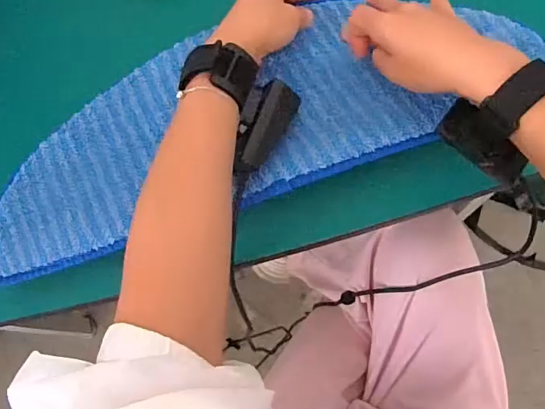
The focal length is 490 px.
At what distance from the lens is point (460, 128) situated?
12.67 inches

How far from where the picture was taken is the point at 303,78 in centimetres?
39.2

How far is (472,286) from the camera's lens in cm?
45.3

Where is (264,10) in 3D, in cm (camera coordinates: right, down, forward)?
(-0.9, -14.5, 35.2)

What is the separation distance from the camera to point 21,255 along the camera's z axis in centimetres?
35.3

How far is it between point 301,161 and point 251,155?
0.04 m

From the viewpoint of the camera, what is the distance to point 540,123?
0.864ft

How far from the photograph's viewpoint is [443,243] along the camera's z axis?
1.543 ft

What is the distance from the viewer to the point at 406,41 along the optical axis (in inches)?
12.45

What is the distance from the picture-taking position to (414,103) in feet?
1.21

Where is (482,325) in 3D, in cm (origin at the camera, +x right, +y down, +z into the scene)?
(20.8, 12.7, 45.8)

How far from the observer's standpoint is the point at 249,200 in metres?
0.36

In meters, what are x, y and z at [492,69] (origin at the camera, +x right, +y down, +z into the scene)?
(0.136, -0.084, 0.277)
